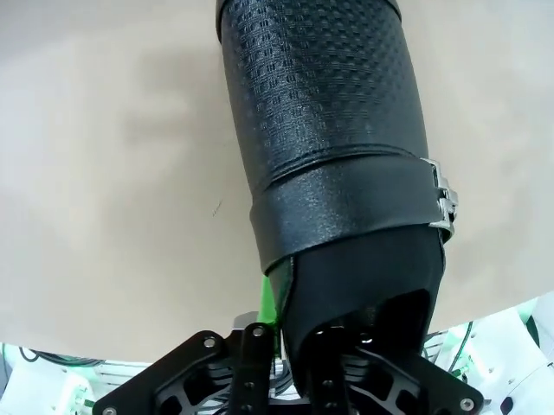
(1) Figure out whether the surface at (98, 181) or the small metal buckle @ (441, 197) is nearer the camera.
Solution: small metal buckle @ (441, 197)
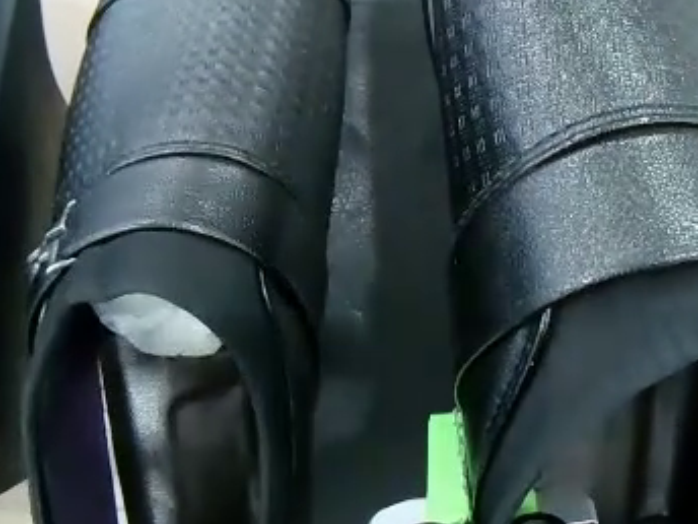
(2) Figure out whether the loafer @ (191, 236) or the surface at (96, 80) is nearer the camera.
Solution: loafer @ (191, 236)
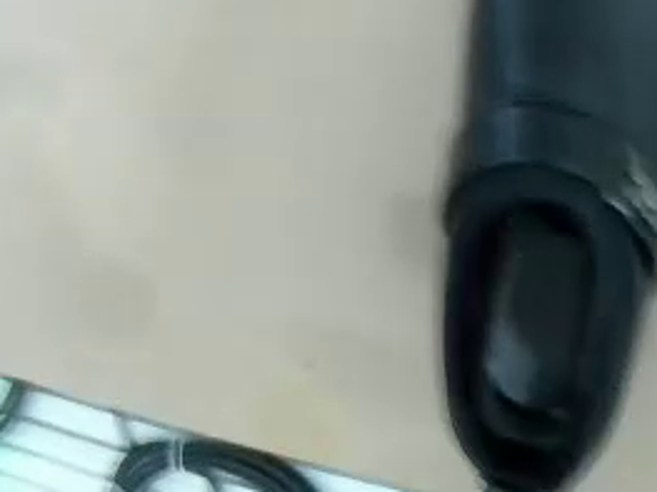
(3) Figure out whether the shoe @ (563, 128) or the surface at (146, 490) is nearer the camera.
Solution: shoe @ (563, 128)
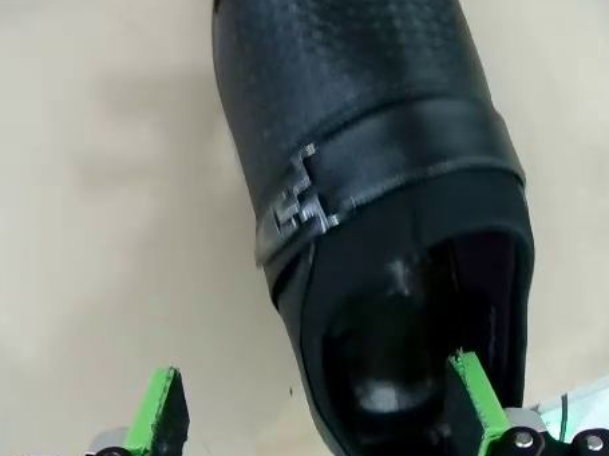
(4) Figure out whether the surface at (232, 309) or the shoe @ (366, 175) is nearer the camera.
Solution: shoe @ (366, 175)
